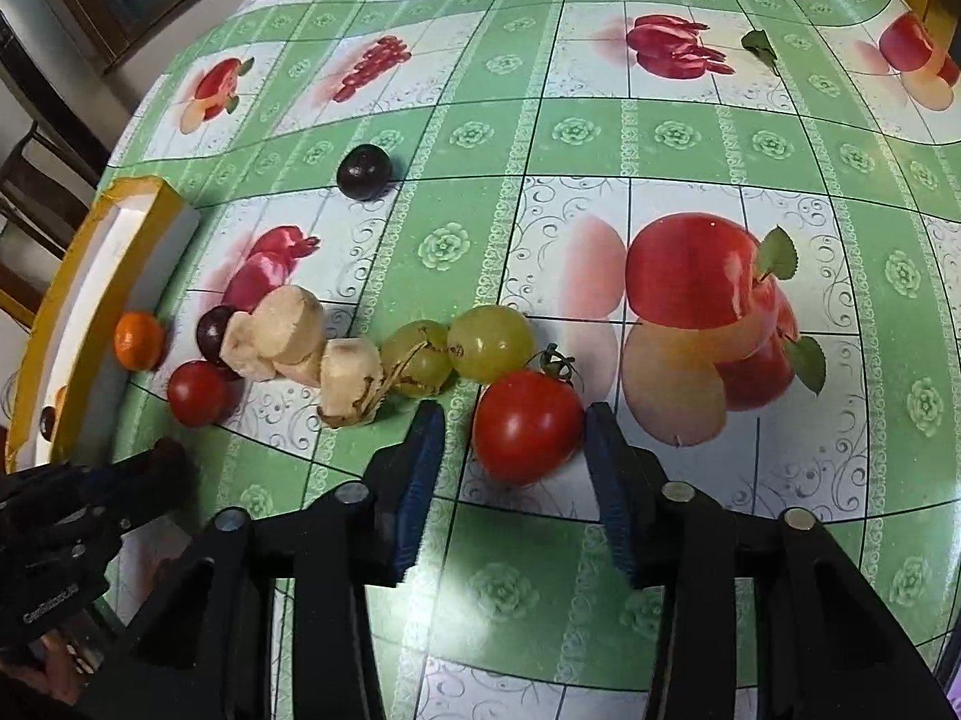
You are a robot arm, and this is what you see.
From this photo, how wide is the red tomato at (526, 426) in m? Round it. 0.03
